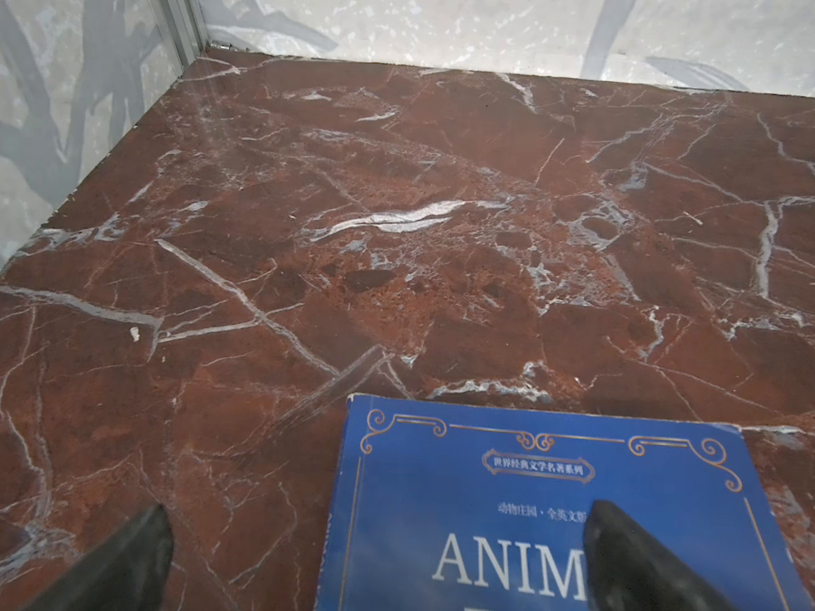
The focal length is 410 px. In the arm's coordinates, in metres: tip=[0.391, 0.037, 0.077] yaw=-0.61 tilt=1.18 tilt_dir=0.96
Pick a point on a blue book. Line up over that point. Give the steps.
Blue book: at (454, 564)
Where the gripper would land: (378, 566)
Error right in the picture ≈ 0.025 m
Error up in the picture ≈ 0.001 m
Picture right, in the arm's axes = (cos(yaw), sin(yaw)) = (cos(-0.61), sin(-0.61)) = (0.820, -0.573)
Picture up, in the arm's axes = (-sin(yaw), cos(yaw)) = (0.573, 0.820)
Move = error right × picture right + error up × picture up = 0.025 × (0.820, -0.573) + 0.001 × (0.573, 0.820) = (0.021, -0.014) m
New position = tip + move = (0.391, 0.037) + (0.021, -0.014) = (0.412, 0.023) m
Distance to move = √(0.021² + (-0.014)²) = 0.025 m
Lined up before the move (within 0.02 m)? 0.025 ≥ 0.02, so no
